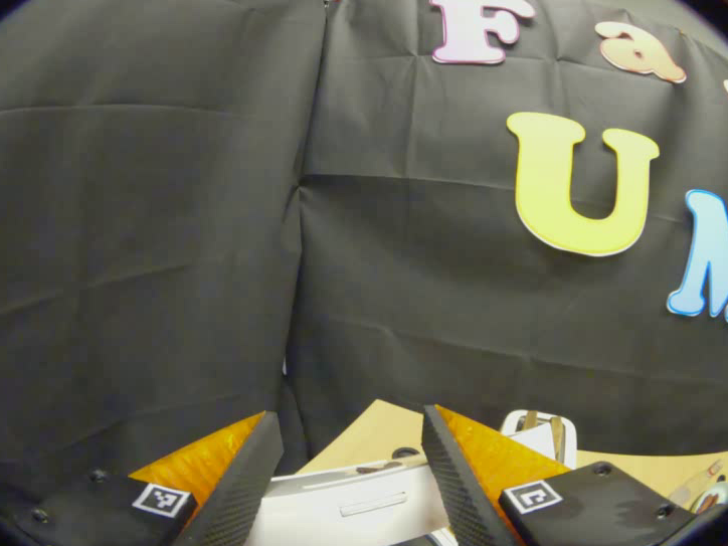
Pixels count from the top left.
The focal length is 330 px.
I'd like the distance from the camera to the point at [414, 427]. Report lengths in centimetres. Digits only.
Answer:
64.7
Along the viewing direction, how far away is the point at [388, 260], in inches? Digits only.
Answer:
29.8
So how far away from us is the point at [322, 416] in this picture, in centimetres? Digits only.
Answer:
94.1
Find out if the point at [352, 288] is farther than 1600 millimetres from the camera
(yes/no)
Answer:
no
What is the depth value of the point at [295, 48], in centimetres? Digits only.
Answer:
64.8
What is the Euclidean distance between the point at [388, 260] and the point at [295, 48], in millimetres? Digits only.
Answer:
705
